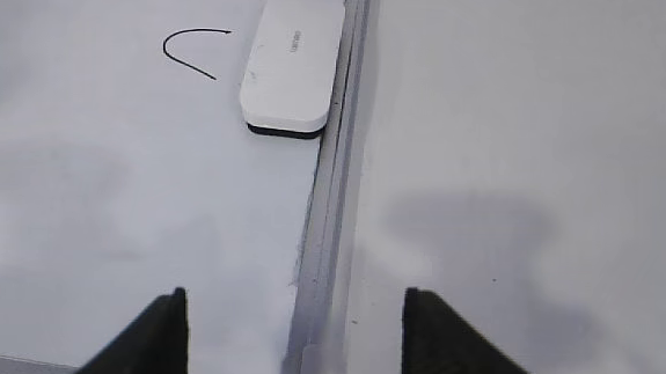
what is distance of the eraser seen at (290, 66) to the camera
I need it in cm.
Its depth is about 39.3 cm.
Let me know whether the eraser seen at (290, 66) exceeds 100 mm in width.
Nope
